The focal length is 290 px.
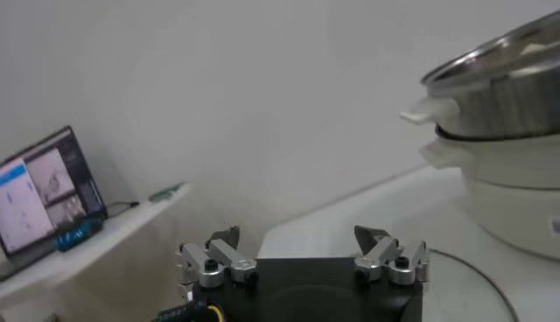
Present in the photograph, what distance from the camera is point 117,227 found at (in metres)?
0.478

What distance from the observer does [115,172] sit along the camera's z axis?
0.813 metres

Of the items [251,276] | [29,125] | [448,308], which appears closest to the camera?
[251,276]

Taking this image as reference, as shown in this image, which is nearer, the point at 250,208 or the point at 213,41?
the point at 213,41

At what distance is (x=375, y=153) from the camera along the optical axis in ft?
2.257

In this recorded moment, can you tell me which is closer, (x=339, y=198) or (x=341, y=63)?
(x=341, y=63)

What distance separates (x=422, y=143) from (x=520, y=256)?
379 mm

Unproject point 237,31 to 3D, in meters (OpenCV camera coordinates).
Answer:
(-0.106, -0.310, 0.670)

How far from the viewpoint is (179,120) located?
29.38 inches

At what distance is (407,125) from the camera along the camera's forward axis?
26.07 inches

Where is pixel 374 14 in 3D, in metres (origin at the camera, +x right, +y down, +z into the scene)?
(0.199, -0.321, 0.615)

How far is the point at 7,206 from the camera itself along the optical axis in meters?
0.792

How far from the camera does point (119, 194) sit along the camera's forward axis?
2.716 ft

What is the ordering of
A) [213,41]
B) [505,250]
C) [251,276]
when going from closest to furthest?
[251,276]
[505,250]
[213,41]

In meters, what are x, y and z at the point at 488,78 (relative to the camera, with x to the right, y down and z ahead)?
(0.192, -0.080, 0.265)

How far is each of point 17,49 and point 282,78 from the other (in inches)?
28.76

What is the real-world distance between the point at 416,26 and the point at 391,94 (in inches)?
5.75

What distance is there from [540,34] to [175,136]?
0.750m

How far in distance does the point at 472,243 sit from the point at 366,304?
1.064 ft

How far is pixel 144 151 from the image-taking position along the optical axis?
78.4 cm

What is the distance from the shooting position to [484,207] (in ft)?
1.158

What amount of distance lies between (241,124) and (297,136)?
0.144 m

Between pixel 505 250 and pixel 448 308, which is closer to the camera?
pixel 448 308
